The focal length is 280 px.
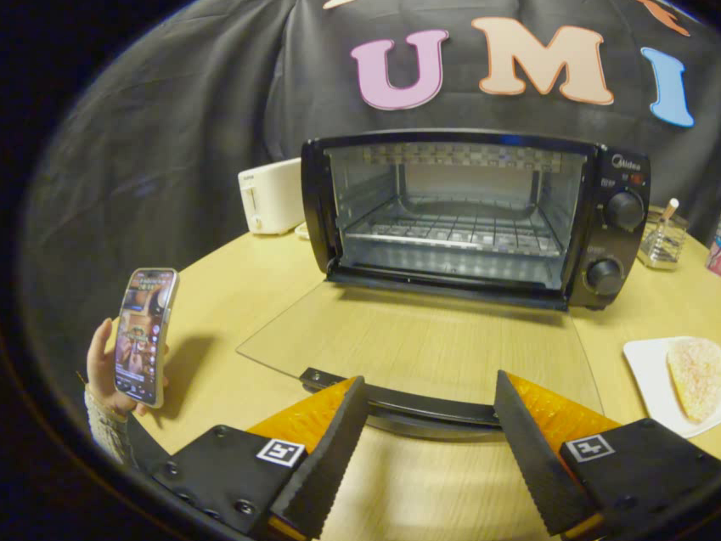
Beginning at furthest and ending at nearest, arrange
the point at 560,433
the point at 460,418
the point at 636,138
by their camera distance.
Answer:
the point at 636,138
the point at 460,418
the point at 560,433

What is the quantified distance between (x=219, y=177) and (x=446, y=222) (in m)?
0.758

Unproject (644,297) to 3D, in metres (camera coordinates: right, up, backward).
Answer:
(0.360, -0.042, -0.216)

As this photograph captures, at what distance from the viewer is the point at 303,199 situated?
0.278m

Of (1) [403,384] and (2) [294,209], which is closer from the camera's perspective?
(1) [403,384]

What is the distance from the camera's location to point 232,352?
257 millimetres

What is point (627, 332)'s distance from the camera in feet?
0.590

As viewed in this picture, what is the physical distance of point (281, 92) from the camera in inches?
29.08

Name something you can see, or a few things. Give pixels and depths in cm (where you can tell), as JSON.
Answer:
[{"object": "white plate", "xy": [647, 372], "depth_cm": 12.0}, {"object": "clear holder", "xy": [661, 241]}, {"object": "table", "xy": [227, 295], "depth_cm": 37.5}, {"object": "phone", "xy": [145, 336]}, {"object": "wire rack", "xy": [447, 232]}]

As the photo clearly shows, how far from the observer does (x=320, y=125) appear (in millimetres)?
753

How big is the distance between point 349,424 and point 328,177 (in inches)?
9.59

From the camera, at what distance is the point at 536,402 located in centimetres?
9.0

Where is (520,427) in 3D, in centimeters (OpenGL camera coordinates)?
(6.0, -7.6, -8.3)

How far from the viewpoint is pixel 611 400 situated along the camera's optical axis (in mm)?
124

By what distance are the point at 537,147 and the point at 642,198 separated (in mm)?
107

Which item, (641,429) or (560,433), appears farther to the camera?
(560,433)

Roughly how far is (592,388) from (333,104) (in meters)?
0.925

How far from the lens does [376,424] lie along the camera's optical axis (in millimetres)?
155
